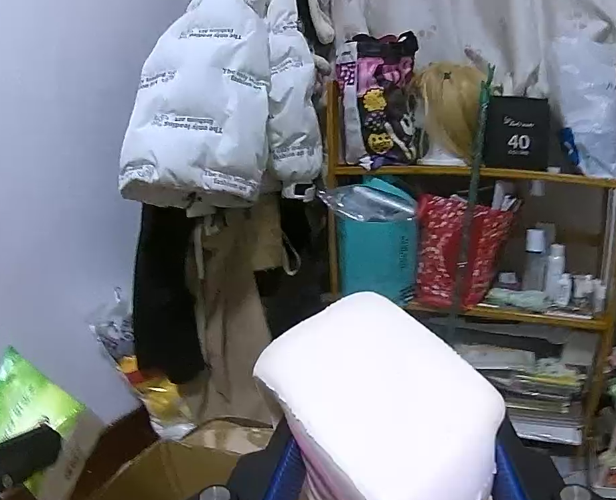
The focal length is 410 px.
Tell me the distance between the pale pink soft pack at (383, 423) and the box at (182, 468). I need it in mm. 316
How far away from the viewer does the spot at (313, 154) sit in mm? 913
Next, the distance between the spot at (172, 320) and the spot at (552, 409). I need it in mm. 967
